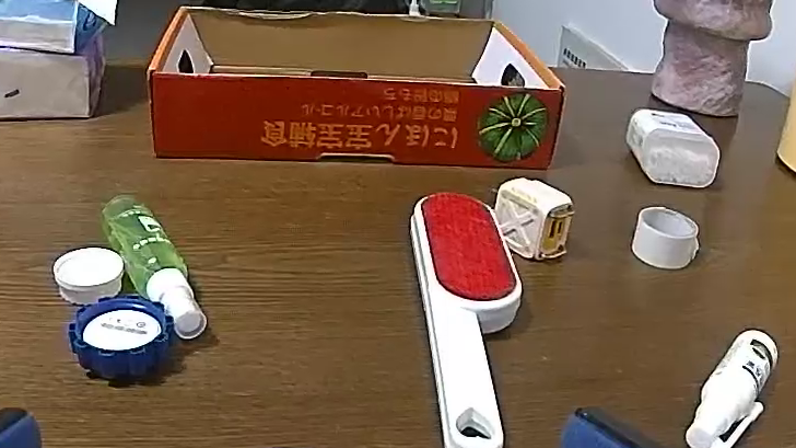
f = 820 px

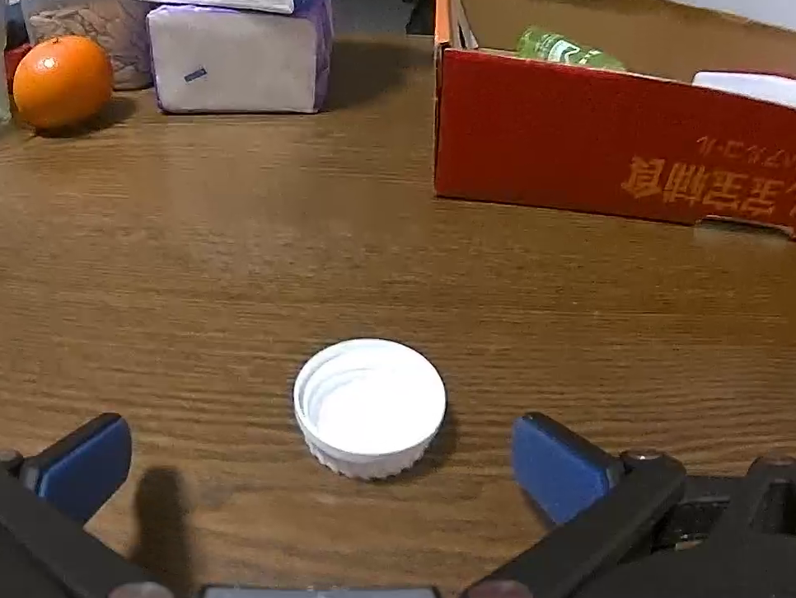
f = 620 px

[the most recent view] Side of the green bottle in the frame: right.
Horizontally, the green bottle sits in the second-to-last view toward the left.
